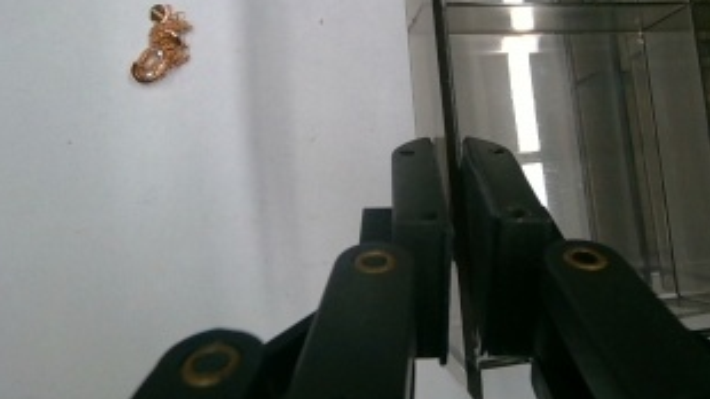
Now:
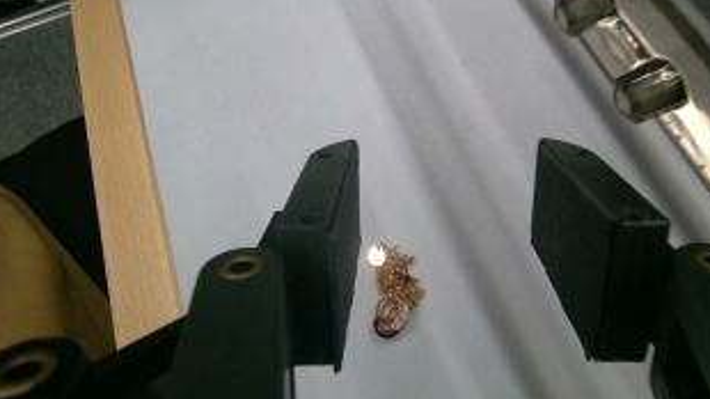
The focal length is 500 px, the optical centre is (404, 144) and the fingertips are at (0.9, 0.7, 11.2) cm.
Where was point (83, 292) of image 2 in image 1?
out of view
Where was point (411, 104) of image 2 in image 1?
out of view
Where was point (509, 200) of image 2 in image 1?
[298, 12]
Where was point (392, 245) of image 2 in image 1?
[177, 9]
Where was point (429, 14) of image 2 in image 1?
out of view
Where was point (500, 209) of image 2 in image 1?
[287, 17]
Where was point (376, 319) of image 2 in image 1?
[136, 65]
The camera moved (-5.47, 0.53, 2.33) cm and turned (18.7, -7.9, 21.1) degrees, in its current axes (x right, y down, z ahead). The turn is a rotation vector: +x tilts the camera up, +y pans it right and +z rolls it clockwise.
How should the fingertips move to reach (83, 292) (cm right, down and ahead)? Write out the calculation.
Same point in image 1: out of view, so can't triangulate
Depth ≈ 24.6 cm
Right of the camera ≈ -16.0 cm
Down from the camera ≈ 7.4 cm
Offset = (right, down, depth) - fingertips = (-16.0, 7.4, 24.6) - (0.9, 0.7, 11.2) = (-16.9, 6.7, 13.4) cm
Would the fingertips close on that exact spot? no
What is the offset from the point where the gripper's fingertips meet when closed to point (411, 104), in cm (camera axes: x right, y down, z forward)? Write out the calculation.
Same point in image 1: out of view, so can't triangulate
Depth ≈ 19.7 cm
Right of the camera = (x - centre x) × depth / focal length = (411 - 404) × 19.7 / 500 = 0.3 cm
Down from the camera = (y - centre y) × depth / focal length = (104 - 144) × 19.7 / 500 = -1.6 cm
Offset = (right, down, depth) - fingertips = (0.3, -1.6, 19.7) - (0.9, 0.7, 11.2) = (-0.6, -2.3, 8.5) cm
Would the fingertips close on that exact spot? no
